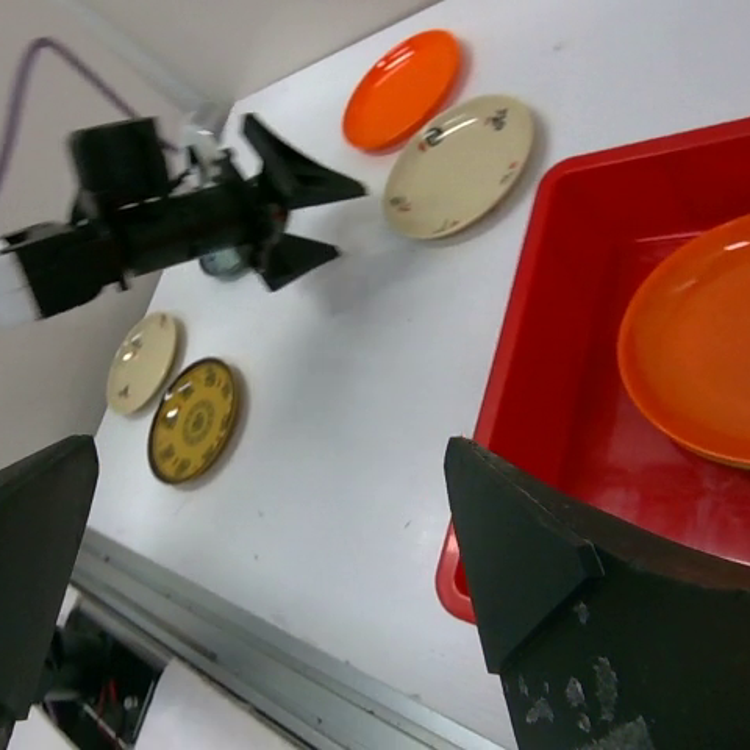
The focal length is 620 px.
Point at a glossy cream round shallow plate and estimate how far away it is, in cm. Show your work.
Location: (460, 164)
Endpoints: (395, 230), (521, 104)
Size in pixels = sqrt((521 - 395)^2 + (230 - 104)^2) = 178 px
Physical size ≈ 15.1 cm
Distance = focal length * physical size / size in pixels = 620 * 15.1 / 178 = 52.6 cm
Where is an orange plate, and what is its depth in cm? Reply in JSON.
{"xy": [700, 324], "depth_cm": 34.9}
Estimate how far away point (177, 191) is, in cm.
50.4
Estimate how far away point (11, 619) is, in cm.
10.5
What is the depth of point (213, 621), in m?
0.56
